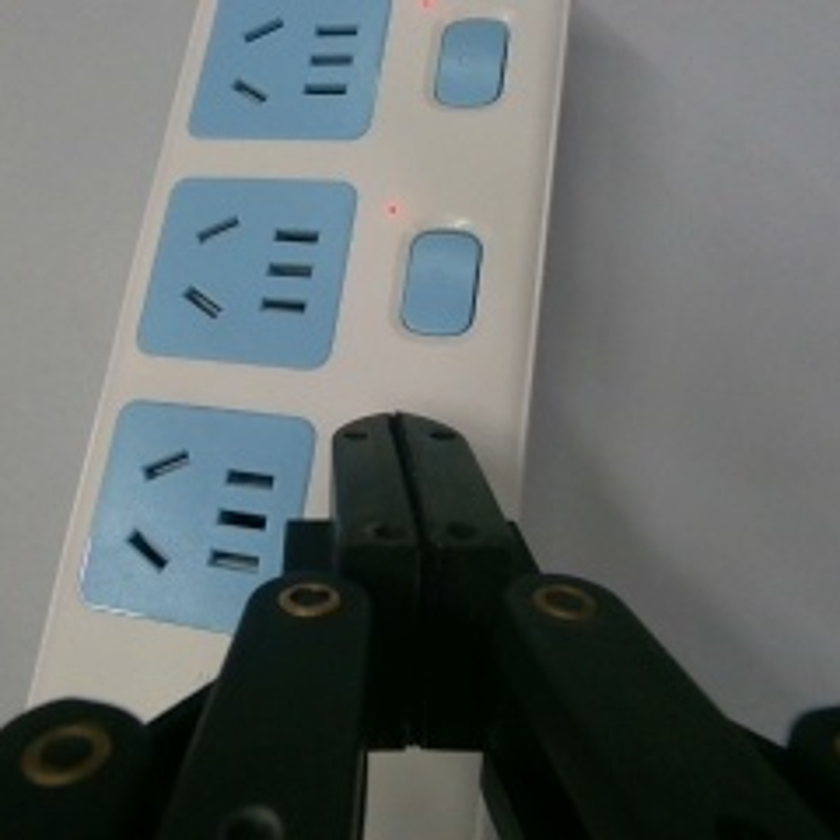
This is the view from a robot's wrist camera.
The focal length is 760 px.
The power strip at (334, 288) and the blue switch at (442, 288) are 1.7 cm apart.
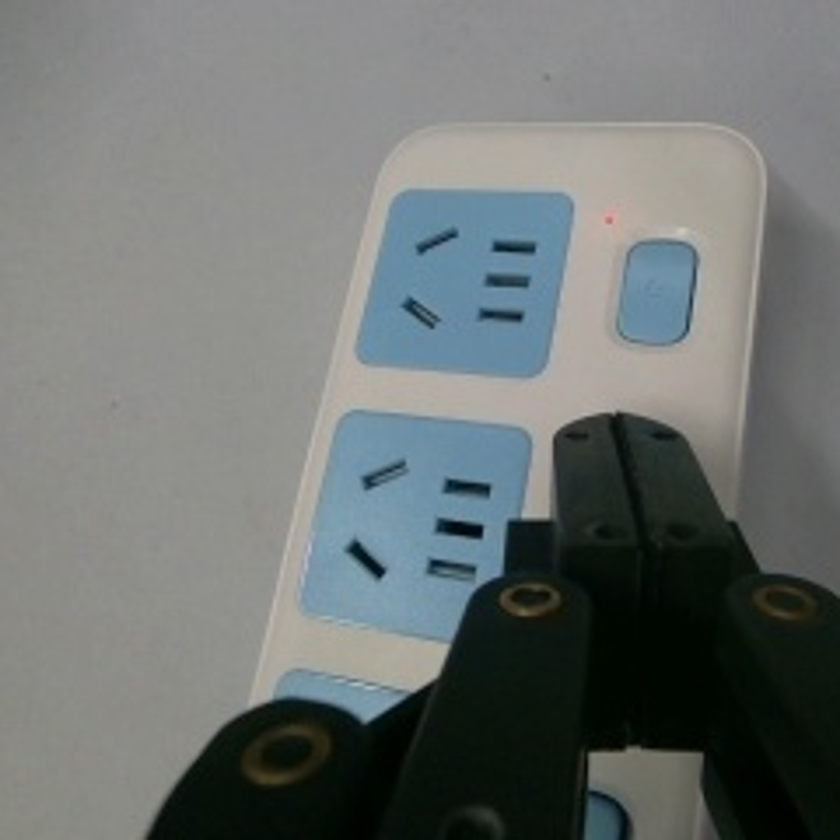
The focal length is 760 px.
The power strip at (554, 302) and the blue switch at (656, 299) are 1.6 cm apart.
